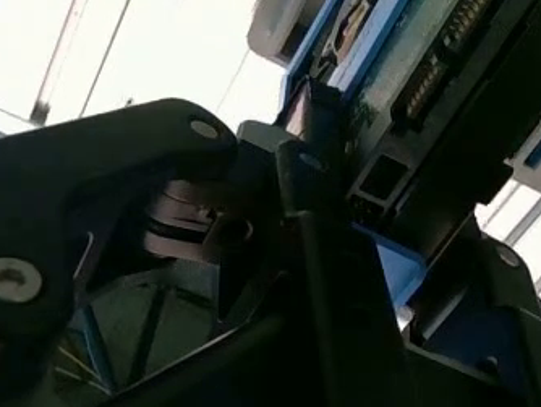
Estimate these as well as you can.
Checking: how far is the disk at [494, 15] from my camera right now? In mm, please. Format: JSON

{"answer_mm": 101}

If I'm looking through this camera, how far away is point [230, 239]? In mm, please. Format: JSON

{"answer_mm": 116}

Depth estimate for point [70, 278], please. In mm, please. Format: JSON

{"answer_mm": 77}

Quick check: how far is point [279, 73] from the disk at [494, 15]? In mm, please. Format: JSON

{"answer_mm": 243}

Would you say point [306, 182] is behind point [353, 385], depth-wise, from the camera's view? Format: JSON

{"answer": true}

